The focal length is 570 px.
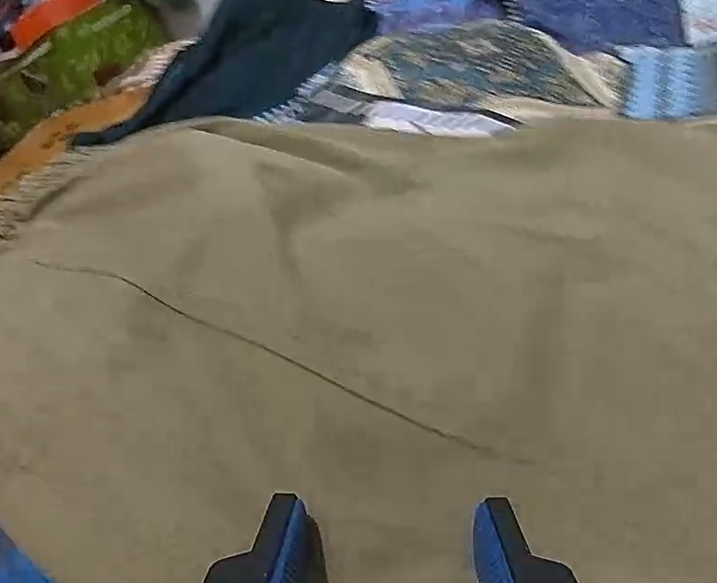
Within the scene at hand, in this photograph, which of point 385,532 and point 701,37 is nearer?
point 385,532

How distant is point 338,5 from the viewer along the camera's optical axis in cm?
56.8

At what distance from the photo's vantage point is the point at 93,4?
142.8 cm

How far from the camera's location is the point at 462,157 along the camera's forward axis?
0.932 ft

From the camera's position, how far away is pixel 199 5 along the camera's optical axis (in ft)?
5.43

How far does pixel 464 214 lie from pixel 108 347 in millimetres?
143

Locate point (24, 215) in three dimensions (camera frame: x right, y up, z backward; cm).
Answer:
(-15.9, 4.1, -23.8)

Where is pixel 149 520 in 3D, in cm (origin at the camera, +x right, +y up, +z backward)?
(-4.7, -4.9, -11.3)

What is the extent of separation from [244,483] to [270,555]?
33 mm

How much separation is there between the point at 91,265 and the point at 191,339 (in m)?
0.06

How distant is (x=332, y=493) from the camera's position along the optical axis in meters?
0.12

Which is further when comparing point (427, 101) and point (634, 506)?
point (427, 101)

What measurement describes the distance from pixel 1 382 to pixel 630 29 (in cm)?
58.3

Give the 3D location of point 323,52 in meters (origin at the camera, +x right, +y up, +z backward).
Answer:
(-0.036, 0.238, -0.529)

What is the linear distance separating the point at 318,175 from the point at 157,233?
0.08 m

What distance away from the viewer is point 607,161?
0.845 feet

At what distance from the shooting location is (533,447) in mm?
135

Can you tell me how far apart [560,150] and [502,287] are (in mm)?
132

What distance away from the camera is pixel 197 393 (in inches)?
5.40

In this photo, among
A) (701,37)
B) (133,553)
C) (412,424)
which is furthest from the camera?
(701,37)

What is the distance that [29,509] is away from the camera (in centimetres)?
11.9

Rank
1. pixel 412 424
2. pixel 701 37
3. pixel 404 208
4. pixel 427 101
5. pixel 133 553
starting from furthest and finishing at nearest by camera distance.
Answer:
pixel 701 37 → pixel 427 101 → pixel 404 208 → pixel 412 424 → pixel 133 553

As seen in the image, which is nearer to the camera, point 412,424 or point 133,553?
point 133,553
